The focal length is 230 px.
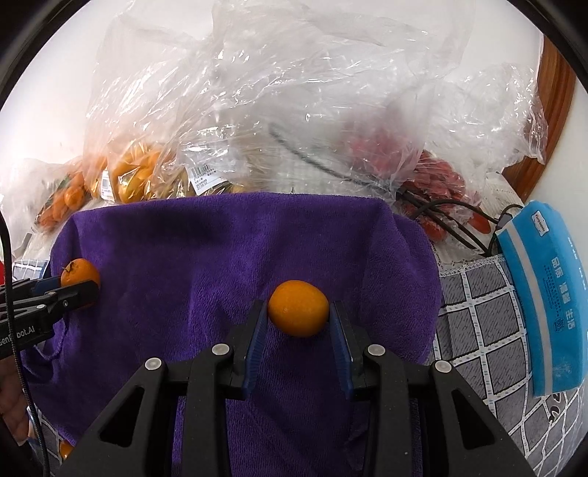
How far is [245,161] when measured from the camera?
17.3 cm

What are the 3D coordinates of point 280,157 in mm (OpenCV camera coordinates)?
(-14, -76, 176)

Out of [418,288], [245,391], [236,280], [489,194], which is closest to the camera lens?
[245,391]

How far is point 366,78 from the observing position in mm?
92

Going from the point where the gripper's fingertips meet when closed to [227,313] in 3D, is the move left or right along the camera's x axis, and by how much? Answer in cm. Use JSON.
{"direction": "left", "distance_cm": 4.5}

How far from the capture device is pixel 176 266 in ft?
0.514

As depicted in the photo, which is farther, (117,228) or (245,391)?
(117,228)

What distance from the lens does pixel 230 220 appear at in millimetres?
153

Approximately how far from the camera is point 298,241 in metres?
0.147

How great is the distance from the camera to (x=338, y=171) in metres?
0.171

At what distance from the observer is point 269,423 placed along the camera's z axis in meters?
0.097

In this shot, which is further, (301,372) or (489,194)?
(489,194)

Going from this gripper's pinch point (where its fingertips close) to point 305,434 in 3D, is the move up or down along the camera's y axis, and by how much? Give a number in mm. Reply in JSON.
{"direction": "down", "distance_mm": 64}

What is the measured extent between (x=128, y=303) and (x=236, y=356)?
12.9 cm

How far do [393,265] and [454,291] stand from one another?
0.211 feet

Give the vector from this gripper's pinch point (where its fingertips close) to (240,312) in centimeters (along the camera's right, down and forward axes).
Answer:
(-3.7, 0.2, 0.4)

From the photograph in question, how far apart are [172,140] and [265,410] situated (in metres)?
0.215

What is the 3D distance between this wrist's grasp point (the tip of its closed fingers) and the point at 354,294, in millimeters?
36

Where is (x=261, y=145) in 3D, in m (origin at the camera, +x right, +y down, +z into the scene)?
(-0.029, -0.082, 0.164)

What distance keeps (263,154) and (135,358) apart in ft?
0.603

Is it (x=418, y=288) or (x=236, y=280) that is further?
(x=236, y=280)

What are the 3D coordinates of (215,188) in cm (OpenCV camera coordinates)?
(-7.0, -5.3, 17.9)

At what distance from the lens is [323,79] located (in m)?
0.102

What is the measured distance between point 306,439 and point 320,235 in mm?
126

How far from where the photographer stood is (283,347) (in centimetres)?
12.3

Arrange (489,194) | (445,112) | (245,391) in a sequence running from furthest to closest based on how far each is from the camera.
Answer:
1. (489,194)
2. (445,112)
3. (245,391)
